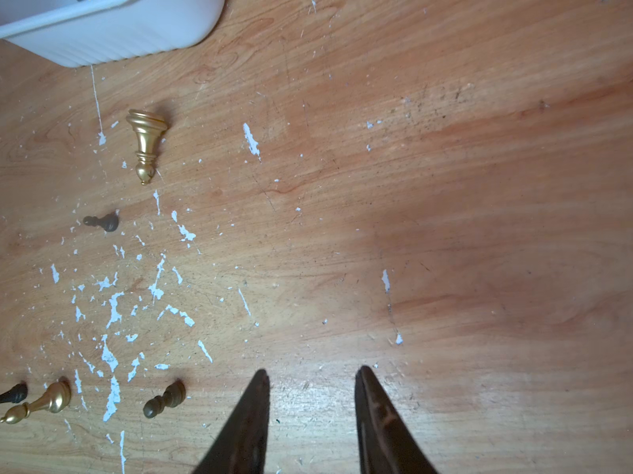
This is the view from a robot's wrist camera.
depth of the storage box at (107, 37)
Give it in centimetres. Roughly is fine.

21

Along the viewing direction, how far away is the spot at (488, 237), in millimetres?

153

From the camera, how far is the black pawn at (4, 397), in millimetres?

267

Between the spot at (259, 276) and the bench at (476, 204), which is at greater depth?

spot at (259, 276)

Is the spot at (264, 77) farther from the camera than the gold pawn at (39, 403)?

No.

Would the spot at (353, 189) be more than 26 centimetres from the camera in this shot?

No.

